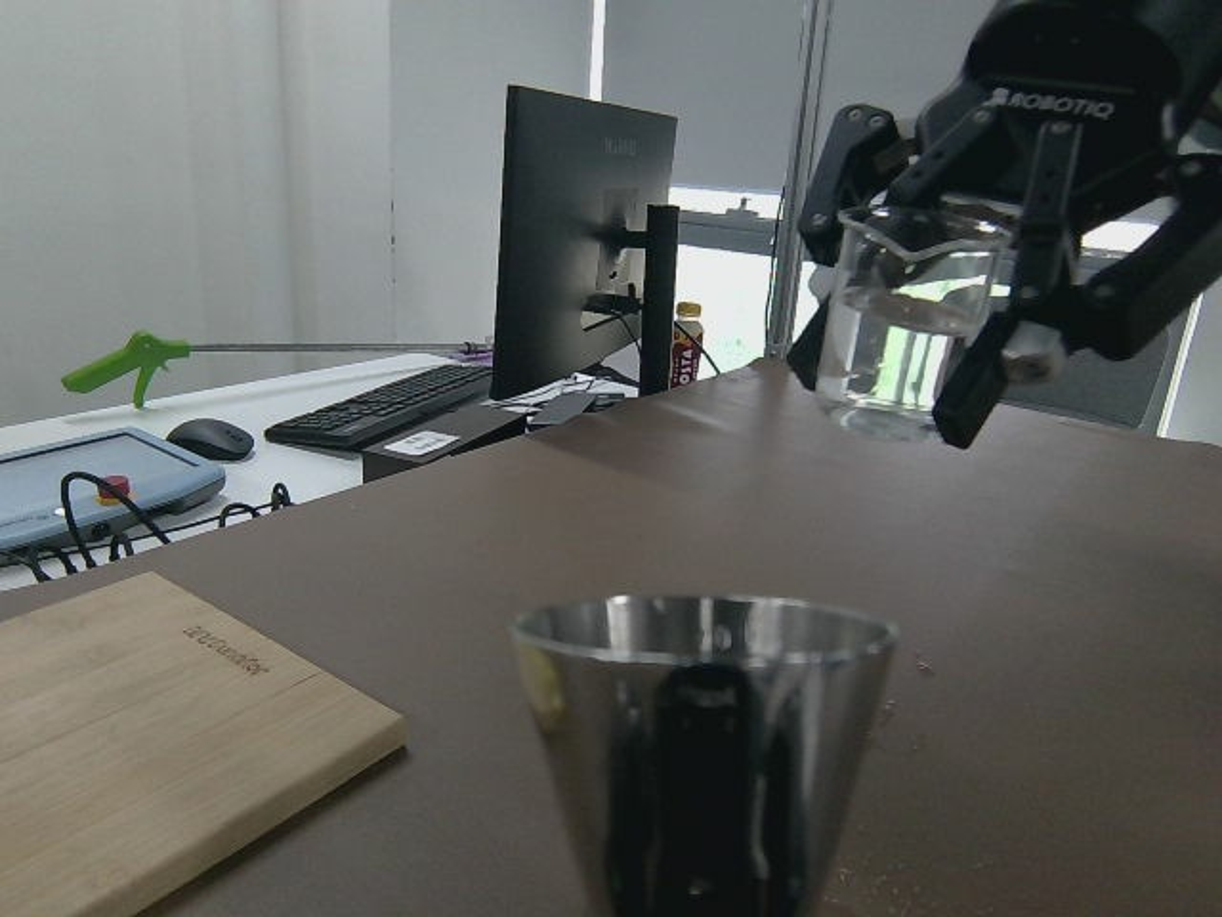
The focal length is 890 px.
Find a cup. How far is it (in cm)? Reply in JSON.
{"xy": [701, 725], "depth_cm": 15.4}
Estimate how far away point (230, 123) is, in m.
2.43
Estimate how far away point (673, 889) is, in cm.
16.2
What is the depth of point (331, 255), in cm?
243.9
